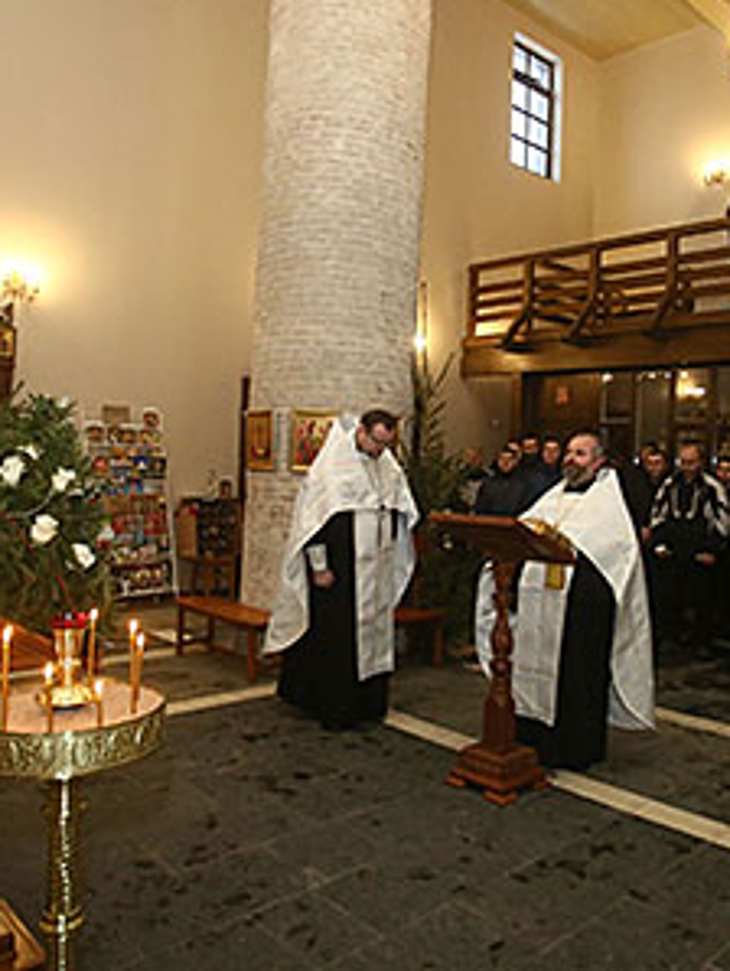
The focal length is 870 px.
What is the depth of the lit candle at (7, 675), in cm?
236.5
